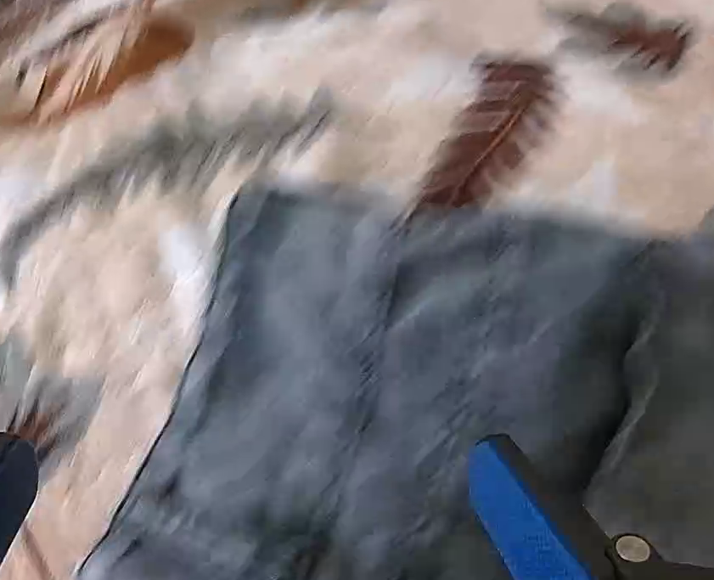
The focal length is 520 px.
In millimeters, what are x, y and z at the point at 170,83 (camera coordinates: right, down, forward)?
(-115, -133, 300)

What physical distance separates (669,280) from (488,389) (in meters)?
0.079

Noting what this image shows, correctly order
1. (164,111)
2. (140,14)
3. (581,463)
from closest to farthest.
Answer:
(581,463) < (164,111) < (140,14)

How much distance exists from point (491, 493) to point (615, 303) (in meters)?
0.081

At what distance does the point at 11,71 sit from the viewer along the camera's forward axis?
1.149ft

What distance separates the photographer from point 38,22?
407mm

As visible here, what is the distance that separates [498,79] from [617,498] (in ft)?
0.822

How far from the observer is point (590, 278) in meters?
0.155

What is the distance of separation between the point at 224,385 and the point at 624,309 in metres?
0.132

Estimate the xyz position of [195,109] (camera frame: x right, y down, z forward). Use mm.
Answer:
(-93, -109, 288)

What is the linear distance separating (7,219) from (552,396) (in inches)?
11.44

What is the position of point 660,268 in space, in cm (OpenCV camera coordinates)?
(10.7, -0.7, 16.0)

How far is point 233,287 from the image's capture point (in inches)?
7.10

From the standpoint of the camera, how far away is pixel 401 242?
17.4 cm

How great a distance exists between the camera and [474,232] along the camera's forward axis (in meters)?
0.174

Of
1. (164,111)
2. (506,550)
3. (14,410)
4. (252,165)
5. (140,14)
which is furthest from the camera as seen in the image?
(140,14)

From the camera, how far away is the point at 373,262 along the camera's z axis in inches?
6.71

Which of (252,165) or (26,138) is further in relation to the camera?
(26,138)

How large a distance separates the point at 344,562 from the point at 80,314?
0.163 metres

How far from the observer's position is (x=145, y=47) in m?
0.309

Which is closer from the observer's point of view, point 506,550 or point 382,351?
point 506,550

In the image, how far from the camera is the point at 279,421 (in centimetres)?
15.7

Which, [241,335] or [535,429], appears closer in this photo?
[535,429]
